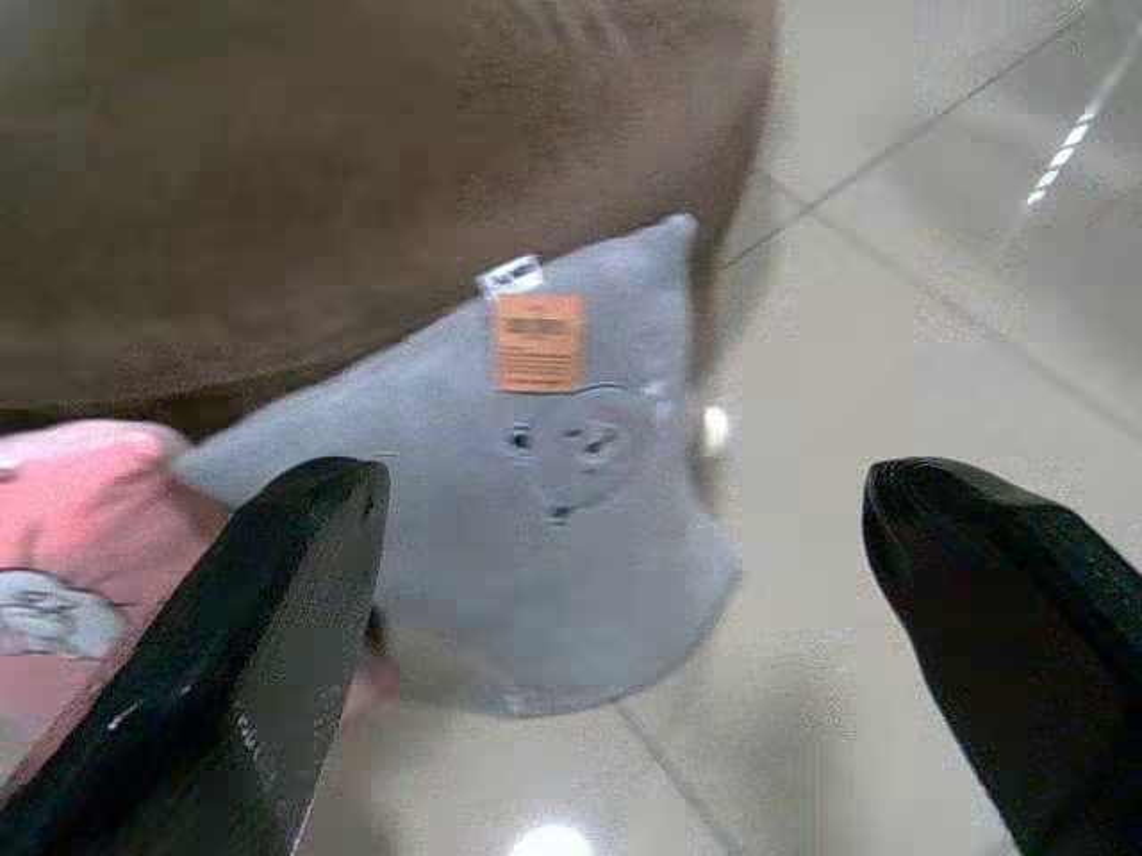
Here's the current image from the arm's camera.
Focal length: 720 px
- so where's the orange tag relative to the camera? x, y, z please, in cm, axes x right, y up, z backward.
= (-1.2, 3.9, -35.7)
